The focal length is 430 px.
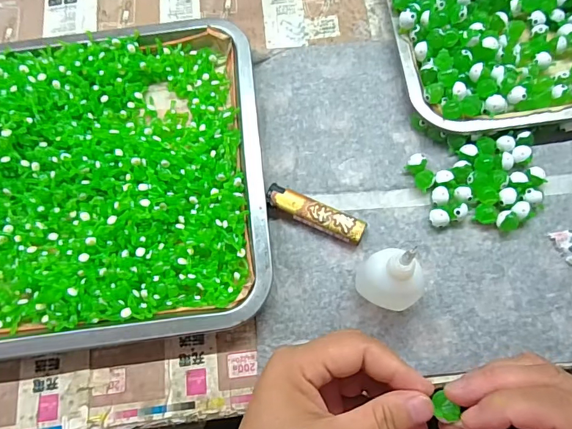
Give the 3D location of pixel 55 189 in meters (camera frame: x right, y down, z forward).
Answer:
(-0.176, -0.019, 0.341)

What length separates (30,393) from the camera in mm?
314

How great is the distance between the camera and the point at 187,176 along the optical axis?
1.095ft

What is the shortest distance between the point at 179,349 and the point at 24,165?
0.615 ft

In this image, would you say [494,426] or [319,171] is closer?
[494,426]

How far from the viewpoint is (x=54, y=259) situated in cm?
32.6

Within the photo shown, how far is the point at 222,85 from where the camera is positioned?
0.367 m

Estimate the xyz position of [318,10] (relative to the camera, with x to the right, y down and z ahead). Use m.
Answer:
(0.031, -0.189, 0.393)

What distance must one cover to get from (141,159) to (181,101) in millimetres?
69

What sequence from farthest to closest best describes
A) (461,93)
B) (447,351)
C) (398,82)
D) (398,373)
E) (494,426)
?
(398,82) > (461,93) > (447,351) > (398,373) > (494,426)

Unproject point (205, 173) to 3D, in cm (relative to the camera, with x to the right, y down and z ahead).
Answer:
(-6.2, -3.1, 33.5)

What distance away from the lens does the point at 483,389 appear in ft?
0.687

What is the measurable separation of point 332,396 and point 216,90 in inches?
10.11

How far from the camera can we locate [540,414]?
0.608 feet

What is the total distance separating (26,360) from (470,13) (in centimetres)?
45.1

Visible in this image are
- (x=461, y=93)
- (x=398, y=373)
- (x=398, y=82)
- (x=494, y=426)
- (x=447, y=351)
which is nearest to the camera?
(x=494, y=426)

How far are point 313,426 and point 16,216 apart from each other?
278mm

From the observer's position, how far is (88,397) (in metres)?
0.309

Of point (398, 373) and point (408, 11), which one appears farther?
point (408, 11)

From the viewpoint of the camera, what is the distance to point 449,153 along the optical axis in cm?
33.8

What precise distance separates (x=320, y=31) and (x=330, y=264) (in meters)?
0.215

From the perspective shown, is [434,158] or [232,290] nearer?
[232,290]

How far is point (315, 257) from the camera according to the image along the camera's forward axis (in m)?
0.323
